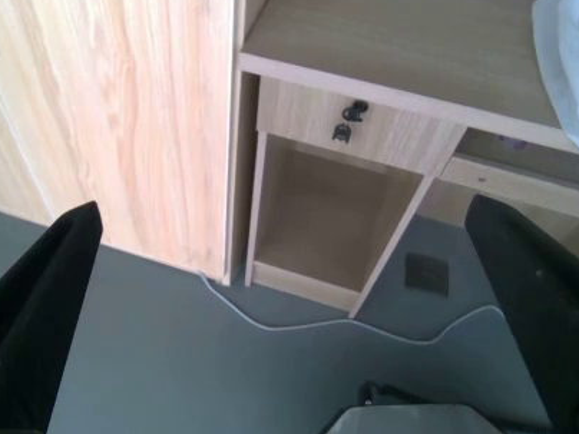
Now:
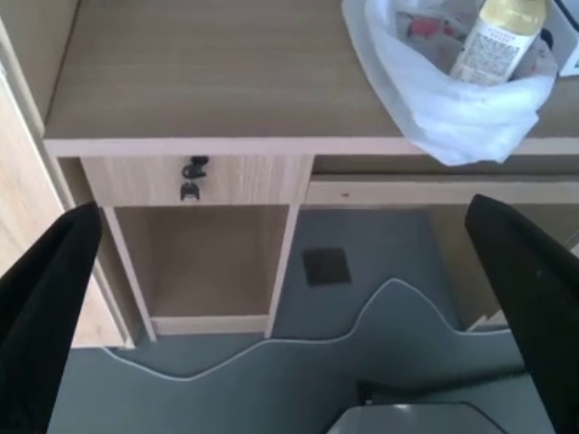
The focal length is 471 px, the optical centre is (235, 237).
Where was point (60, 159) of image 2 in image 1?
[244, 74]
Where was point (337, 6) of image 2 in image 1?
[528, 6]
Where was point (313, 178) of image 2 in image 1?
[456, 154]
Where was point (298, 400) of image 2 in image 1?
[364, 382]
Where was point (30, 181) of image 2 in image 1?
[215, 88]
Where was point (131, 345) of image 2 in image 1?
[227, 282]
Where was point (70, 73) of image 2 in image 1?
[273, 9]
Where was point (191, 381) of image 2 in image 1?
[270, 331]
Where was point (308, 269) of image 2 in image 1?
[408, 272]
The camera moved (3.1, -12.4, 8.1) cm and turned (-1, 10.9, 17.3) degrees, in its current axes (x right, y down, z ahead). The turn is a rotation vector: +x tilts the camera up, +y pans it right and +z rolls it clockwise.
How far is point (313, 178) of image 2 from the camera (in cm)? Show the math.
In image 1: (456, 154)
Lens distortion: small
With the camera's turn undone = (456, 154) rotated by (1, -10.9, -17.3) degrees = (323, 105)
Disparity in y = 105 − 178 = -73 px
Pixels from centre = 105 − 237 = -132 px
Depth = (focal length × move down − pixels from centre × move ahead) / disparity = (471 × (-12.4) − (-132) × 8.1) / (-73) = (-5840.4 − (-1069.2)) / (-73) = -4771.2 / (-73) = 65.4 cm
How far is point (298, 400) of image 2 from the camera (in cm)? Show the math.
In image 1: (364, 382)
Lens distortion: small
With the camera's turn undone = (364, 382) rotated by (1, -10.9, -17.3) degrees = (306, 338)
Disparity in y = 338 − 400 = -62 px
Pixels from centre = 338 − 237 = 101 px
Depth = (focal length × move down − pixels from centre × move ahead) / disparity = (471 × (-12.4) − 101 × 8.1) / (-62) = (-5840.4 − 818.1) / (-62) = -6658.5 / (-62) = 107.4 cm
